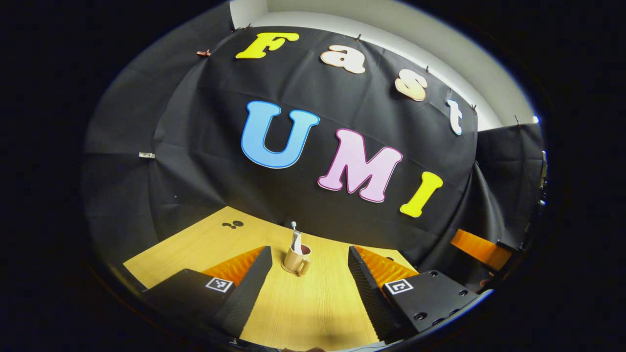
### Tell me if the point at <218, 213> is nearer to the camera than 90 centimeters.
yes

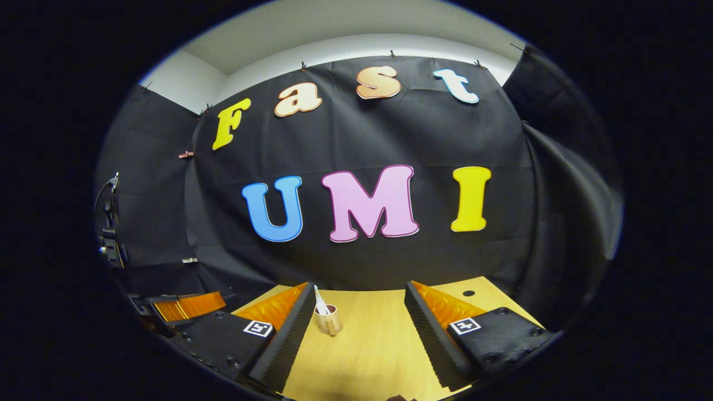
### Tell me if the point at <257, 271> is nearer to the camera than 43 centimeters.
no

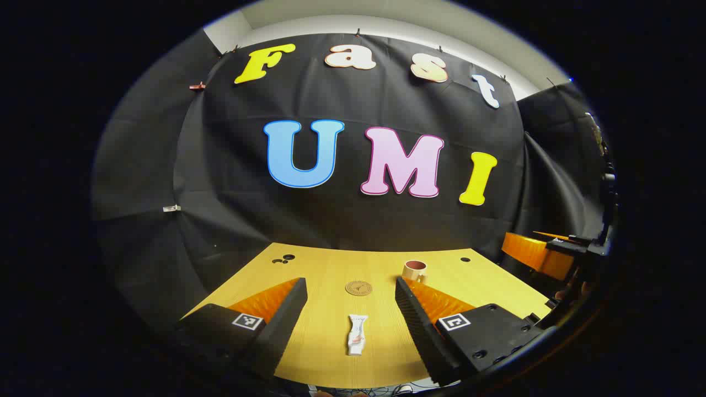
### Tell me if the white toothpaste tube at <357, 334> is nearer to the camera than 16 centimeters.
no

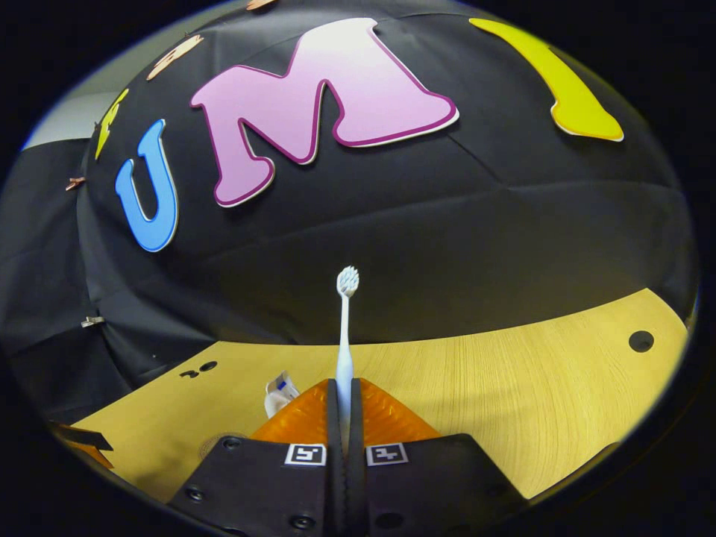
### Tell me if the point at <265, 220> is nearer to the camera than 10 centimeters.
no

